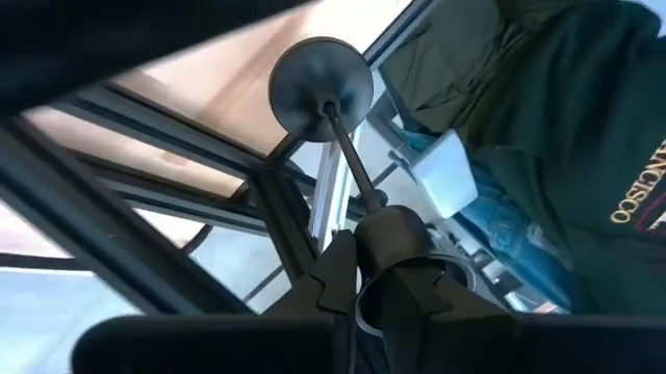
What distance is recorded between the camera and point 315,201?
250mm

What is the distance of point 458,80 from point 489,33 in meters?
0.092

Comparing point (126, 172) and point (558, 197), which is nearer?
point (126, 172)

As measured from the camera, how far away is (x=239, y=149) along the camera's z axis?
0.283 m

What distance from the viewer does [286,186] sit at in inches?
11.05

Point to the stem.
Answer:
[349, 156]

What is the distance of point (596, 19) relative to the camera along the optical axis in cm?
52.2

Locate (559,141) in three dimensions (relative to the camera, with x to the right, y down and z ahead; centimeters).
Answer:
(36.8, -8.1, 54.8)

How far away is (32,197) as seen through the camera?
131mm

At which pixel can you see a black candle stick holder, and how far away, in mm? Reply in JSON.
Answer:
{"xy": [325, 96], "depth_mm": 180}

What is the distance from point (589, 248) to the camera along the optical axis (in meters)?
0.560

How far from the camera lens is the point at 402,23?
0.273 meters

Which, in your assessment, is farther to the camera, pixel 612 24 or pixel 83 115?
pixel 612 24

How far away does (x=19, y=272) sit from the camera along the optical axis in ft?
0.892

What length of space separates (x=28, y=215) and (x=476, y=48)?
0.648 metres

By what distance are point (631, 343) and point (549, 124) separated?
62.8cm

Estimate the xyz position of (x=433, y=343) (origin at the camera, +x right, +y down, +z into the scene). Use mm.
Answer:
(16, 25, 56)

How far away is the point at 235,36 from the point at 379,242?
191mm
